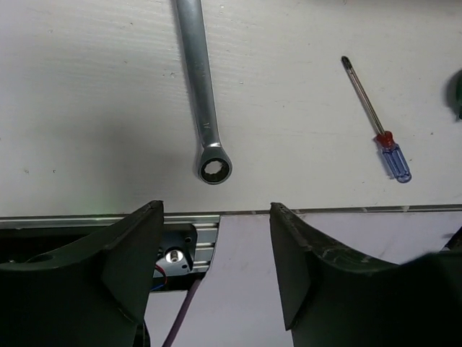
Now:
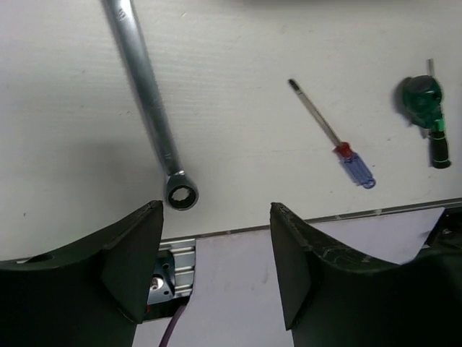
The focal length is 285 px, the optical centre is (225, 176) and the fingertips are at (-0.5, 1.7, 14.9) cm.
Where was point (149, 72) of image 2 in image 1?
[200, 31]
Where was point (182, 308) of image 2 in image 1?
[198, 283]
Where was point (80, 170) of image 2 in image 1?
[114, 131]
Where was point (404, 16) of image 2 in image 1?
out of view
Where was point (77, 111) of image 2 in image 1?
[120, 67]
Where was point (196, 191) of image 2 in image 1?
[230, 166]
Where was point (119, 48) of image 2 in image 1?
[172, 2]
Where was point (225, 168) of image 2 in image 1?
[262, 145]
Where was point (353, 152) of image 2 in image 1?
[394, 143]
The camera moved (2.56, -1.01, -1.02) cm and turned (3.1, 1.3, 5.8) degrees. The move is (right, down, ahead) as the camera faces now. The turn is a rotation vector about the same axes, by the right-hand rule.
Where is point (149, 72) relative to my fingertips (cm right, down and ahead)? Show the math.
Same point in image 1: (200, 31)
Lens distortion: small
With the camera's turn undone = (200, 31) rotated by (-3.1, -1.3, -5.8) degrees = (181, 53)
Disparity in x = 181 - 149 = 32 px
Pixels from centre = 181 - 225 = -44 px
Depth = (focal length * move right - pixels from centre * move ahead) / disparity = (285 * 2.56 - (-44) * (-1.02)) / 32 = (729.6 - 44.88) / 32 = 684.72 / 32 = 21.4 cm
Right of the camera = (x - centre x) * depth / focal length = (149 - 225) * 21.4 / 285 = -5.7 cm
Down from the camera = (y - centre y) * depth / focal length = (72 - 176) * 21.4 / 285 = -7.8 cm
From the fingertips = (right, down, depth) - fingertips = (-5.7, -7.8, 21.4) - (-0.5, 1.7, 14.9) = (-5.2, -9.5, 6.5) cm
Between the fingers? no
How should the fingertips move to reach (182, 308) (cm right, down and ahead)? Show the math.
Same point in image 1: (198, 283)
Lens distortion: small
With the camera's turn undone = (198, 283) rotated by (-3.1, -1.3, -5.8) degrees = (203, 304)
Disparity in x = 203 - 182 = 21 px
Pixels from centre = 203 - 225 = -22 px
Depth = (focal length * move right - pixels from centre * move ahead) / disparity = (285 * 2.56 - (-22) * (-1.02)) / 21 = (729.6 - 22.44) / 21 = 707.16 / 21 = 33.7 cm
Right of the camera: about -5.1 cm
Down from the camera: about 15.8 cm
From the fingertips = (right, down, depth) - fingertips = (-5.1, 15.8, 33.7) - (-0.5, 1.7, 14.9) = (-4.6, 14.1, 18.8) cm
Between the fingers? no
